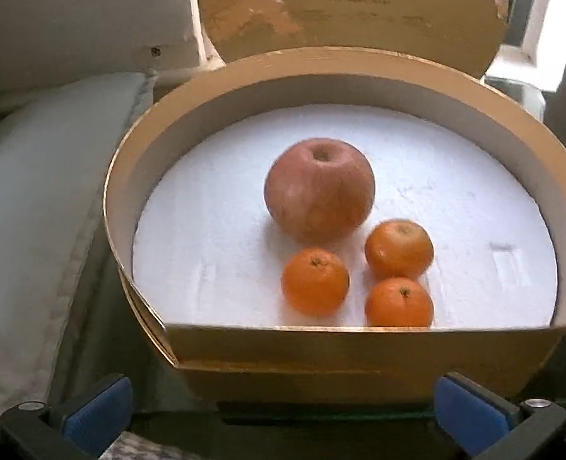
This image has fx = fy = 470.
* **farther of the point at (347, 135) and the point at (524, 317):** The point at (347, 135).
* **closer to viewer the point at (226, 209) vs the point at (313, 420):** The point at (313, 420).
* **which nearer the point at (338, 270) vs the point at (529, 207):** The point at (338, 270).
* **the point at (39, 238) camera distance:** 37.2 centimeters.
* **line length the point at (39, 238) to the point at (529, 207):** 43.2 centimeters.
